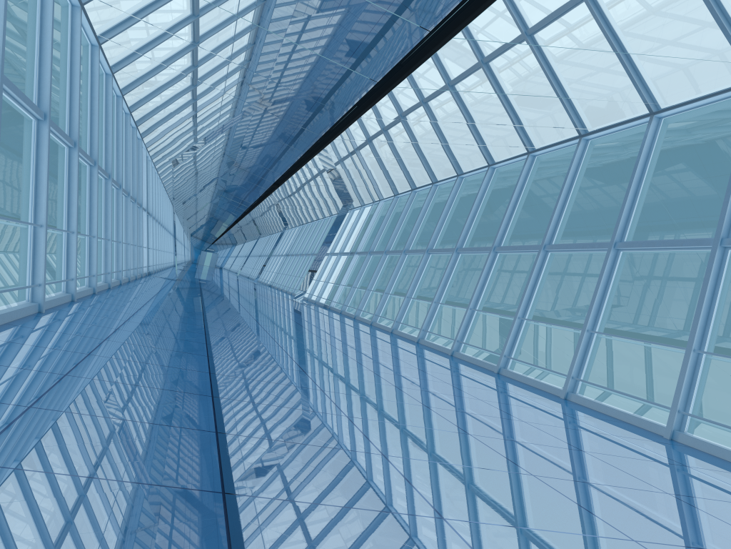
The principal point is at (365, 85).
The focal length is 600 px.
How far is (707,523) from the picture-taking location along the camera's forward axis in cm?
350

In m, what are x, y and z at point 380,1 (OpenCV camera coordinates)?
(0.16, -0.86, 6.15)

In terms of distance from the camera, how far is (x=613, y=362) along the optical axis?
38.1 metres

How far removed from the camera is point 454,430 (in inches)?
188

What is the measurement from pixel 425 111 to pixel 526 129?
100 inches

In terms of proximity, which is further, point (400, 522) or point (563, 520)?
point (563, 520)

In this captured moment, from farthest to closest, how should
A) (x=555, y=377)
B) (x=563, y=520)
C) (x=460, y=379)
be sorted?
1. (x=555, y=377)
2. (x=460, y=379)
3. (x=563, y=520)

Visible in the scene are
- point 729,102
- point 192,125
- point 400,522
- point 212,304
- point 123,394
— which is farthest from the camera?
point 729,102

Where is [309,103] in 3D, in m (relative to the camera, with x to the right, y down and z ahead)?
(-0.94, 0.29, 10.19)

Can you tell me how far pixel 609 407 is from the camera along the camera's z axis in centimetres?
752

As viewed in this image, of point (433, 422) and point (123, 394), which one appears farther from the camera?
point (433, 422)

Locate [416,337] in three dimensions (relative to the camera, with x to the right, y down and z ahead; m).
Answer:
(1.19, 5.89, 14.14)

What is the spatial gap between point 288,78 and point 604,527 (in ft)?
23.7

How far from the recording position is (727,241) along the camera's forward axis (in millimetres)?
7223

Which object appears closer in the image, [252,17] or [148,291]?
[252,17]

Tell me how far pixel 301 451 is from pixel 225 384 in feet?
5.51

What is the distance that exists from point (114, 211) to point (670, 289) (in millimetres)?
36953

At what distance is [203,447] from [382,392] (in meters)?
3.18

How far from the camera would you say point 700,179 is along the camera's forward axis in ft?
151

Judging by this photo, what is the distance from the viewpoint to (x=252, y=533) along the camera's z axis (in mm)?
2224

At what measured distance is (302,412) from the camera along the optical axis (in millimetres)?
4377

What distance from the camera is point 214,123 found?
1442cm

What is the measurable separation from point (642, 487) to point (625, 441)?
195cm
